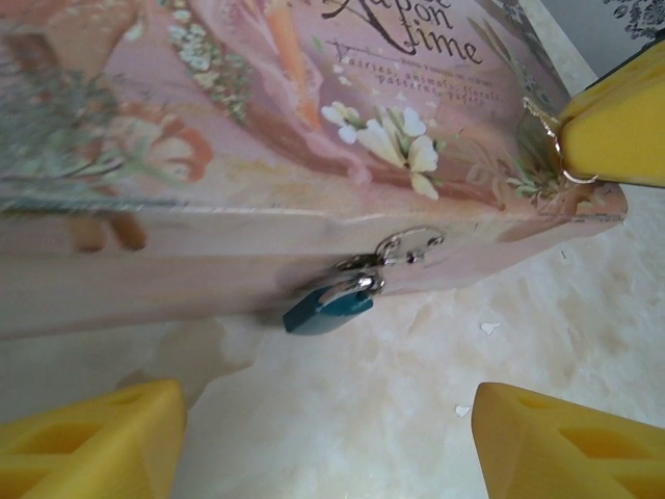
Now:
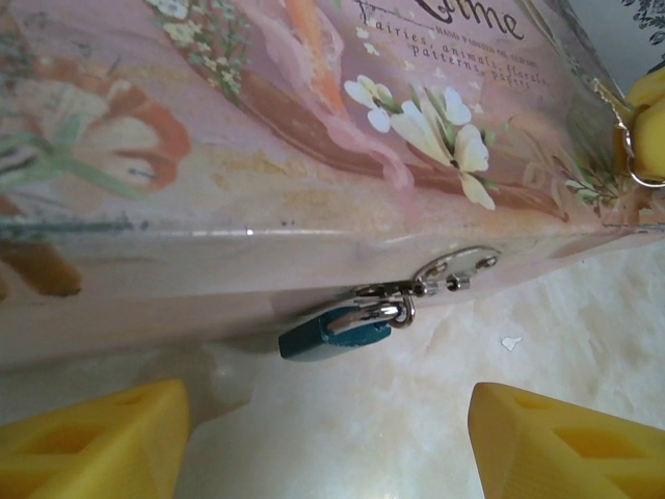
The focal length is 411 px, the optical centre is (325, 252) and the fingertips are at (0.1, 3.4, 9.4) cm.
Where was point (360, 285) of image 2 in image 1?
[337, 258]
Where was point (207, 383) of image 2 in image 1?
[219, 345]
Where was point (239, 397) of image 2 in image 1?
[245, 359]
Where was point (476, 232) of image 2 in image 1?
[420, 215]
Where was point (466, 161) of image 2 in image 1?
[416, 164]
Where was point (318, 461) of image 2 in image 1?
[311, 416]
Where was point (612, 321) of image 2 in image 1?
[592, 312]
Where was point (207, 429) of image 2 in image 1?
[217, 384]
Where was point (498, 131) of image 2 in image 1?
[449, 140]
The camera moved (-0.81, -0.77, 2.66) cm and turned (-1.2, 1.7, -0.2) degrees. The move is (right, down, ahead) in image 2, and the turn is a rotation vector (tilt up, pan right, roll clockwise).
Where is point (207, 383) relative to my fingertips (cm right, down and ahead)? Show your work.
Same point in image 1: (219, 345)
Lens distortion: small
Corrected for the turn = (219, 345) rotated by (1.2, -1.7, 0.2) degrees = (206, 336)
Disparity in y = 336 − 383 = -47 px
Pixels from centre = 336 − 252 = 84 px
Depth = (focal length × move down − pixels from centre × move ahead) ÷ disparity = (411 × (-0.77) − 84 × 2.66) ÷ (-47) = (-316.47 − 223.44) ÷ (-47) = -539.91 ÷ (-47) = 11.5 cm
Right of the camera = (x − centre x) × depth ÷ focal length = (207 − 325) × 11.5 ÷ 411 = -3.3 cm
Down from the camera = (y − centre y) × depth ÷ focal length = (383 − 252) × 11.5 ÷ 411 = 3.7 cm
Offset = (right, down, depth) − fingertips = (-3.3, 3.7, 11.5) − (0.1, 3.4, 9.4) = (-3.4, 0.3, 2.1) cm
Is that point where the fingertips would close? no
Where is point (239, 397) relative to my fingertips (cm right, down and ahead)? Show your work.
Same point in image 1: (245, 359)
Lens distortion: small
Corrected for the turn = (245, 359) rotated by (1.2, -1.7, 0.2) degrees = (232, 350)
Disparity in y = 350 − 397 = -47 px
Pixels from centre = 350 − 252 = 98 px
Depth = (focal length × move down − pixels from centre × move ahead) ÷ disparity = (411 × (-0.77) − 98 × 2.66) ÷ (-47) = (-316.47 − 260.68) ÷ (-47) = -577.15 ÷ (-47) = 12.3 cm
Right of the camera = (x − centre x) × depth ÷ focal length = (239 − 325) × 12.3 ÷ 411 = -2.6 cm
Down from the camera = (y − centre y) × depth ÷ focal length = (397 − 252) × 12.3 ÷ 411 = 4.3 cm
Offset = (right, down, depth) − fingertips = (-2.6, 4.3, 12.3) − (0.1, 3.4, 9.4) = (-2.7, 0.9, 2.9) cm
Is that point where the fingertips would close? no
